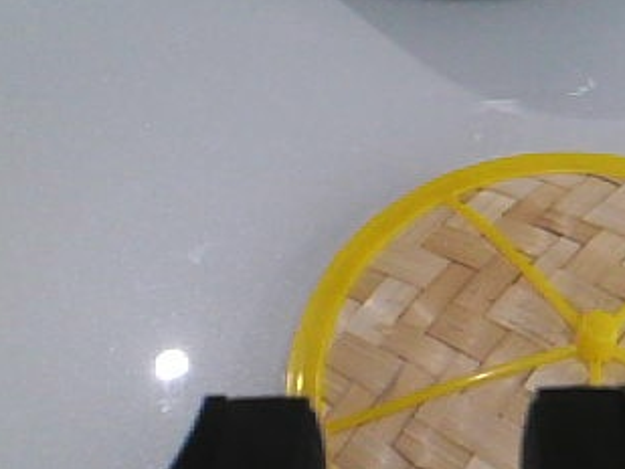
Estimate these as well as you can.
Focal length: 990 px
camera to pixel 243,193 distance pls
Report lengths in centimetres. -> 44.6 centimetres.
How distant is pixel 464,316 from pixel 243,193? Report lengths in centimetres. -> Looks like 13.1 centimetres.
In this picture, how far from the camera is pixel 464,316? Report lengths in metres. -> Roughly 0.358 metres.
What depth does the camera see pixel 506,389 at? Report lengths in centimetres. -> 33.5 centimetres from the camera.
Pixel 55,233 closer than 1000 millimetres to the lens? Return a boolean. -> true
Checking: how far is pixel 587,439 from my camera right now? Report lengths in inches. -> About 3.9 inches.
